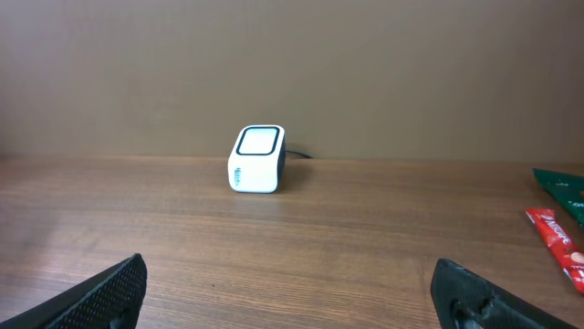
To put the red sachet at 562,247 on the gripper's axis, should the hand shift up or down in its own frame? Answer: Down
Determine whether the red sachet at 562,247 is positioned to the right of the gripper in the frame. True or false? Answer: True
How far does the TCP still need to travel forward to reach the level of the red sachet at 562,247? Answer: 8 in
